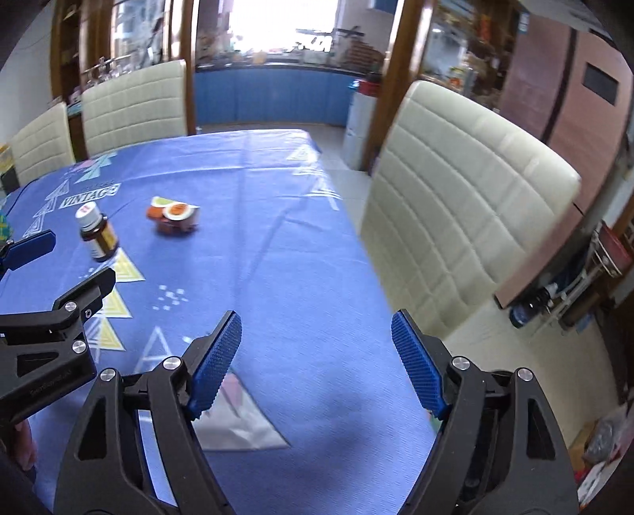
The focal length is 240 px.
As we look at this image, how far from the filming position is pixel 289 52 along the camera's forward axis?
2.363 m

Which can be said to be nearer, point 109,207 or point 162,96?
point 109,207

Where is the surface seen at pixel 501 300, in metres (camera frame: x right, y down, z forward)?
(1.154, 0.285, 1.181)

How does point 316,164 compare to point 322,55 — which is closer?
point 316,164

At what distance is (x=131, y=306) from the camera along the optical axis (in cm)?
19.6

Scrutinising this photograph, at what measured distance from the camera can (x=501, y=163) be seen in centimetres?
25.2

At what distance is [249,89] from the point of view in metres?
2.323

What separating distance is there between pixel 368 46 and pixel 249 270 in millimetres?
3603

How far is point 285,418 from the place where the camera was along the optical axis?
0.157 m

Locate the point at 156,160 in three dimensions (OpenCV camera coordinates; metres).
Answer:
(-0.325, -0.192, 0.395)

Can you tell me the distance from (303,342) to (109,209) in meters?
0.367

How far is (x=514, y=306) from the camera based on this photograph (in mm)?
1148

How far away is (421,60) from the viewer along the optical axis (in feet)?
3.697

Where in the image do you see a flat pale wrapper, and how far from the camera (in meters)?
[241,424], 0.148 meters

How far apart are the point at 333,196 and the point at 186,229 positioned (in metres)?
0.215

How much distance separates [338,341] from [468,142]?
0.356m

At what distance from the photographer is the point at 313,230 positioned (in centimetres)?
30.1

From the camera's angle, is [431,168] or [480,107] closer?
[480,107]
